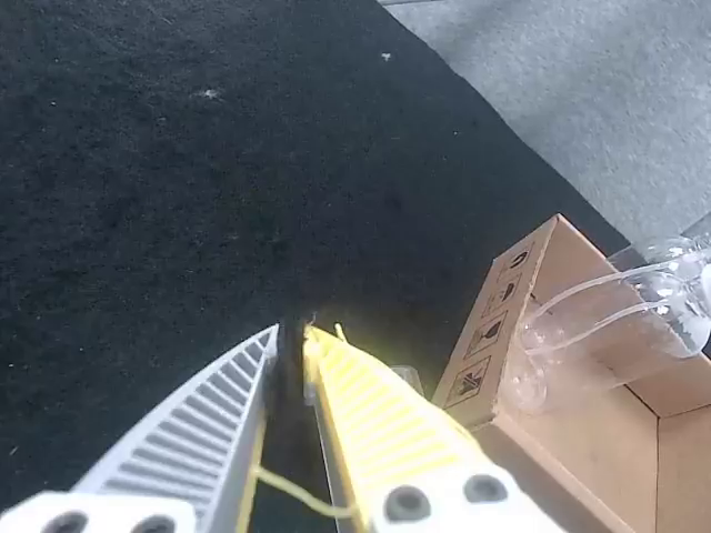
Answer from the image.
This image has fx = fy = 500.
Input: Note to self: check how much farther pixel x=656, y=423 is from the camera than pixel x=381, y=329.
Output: 7.5 centimeters.
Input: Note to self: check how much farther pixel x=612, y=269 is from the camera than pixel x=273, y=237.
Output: 3.9 centimeters.
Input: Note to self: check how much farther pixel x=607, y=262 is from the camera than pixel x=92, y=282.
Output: 9.8 centimeters.
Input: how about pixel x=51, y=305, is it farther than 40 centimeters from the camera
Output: No.
